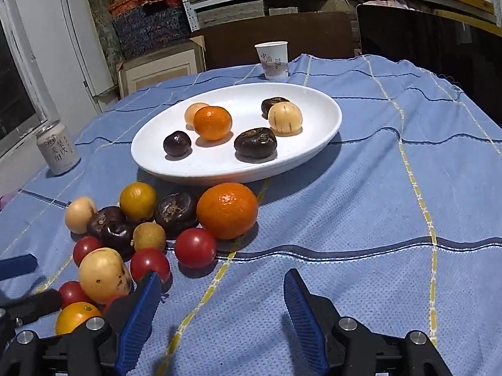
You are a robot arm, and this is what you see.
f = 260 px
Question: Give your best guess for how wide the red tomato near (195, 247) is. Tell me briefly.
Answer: The red tomato near (195, 247) is approximately 2.9 centimeters in width.

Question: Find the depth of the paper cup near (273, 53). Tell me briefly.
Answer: Seen from the camera, the paper cup near (273, 53) lies at a depth of 46.2 centimeters.

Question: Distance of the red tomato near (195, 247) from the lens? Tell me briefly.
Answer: From the viewpoint of this photo, the red tomato near (195, 247) is 17.1 centimeters away.

